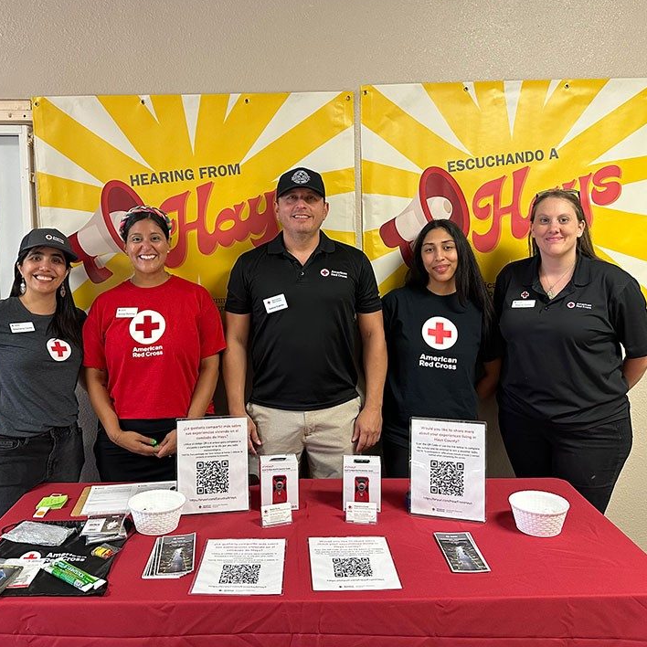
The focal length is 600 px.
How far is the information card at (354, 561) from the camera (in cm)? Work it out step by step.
Edge pixels: (309, 565), (394, 564)
Physical size: about 18.4 cm
Size in the image = sqrt((394 - 309)^2 + (565 - 564)^2) = 85 px
Distance from the camera = focal length * physical size / size in the image = 600 * 18.4 / 85 = 129.9 cm
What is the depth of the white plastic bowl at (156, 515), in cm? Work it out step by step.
Edge pixels: (128, 504), (184, 504)
Physical size: about 13.8 cm
Size in the image = 184 - 128 = 56 px
Distance from the camera = focal length * physical size / size in the image = 600 * 13.8 / 56 = 147.9 cm
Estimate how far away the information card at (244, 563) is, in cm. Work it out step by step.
Edge pixels: (198, 567), (284, 567)
Physical size: about 18.7 cm
Size in the image = 284 - 198 = 86 px
Distance from the camera = focal length * physical size / size in the image = 600 * 18.7 / 86 = 130.5 cm
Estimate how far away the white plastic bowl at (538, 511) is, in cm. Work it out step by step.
Edge pixels: (510, 506), (570, 506)
Physical size: about 14.3 cm
Size in the image = 570 - 510 = 60 px
Distance from the camera = focal length * physical size / size in the image = 600 * 14.3 / 60 = 143.0 cm
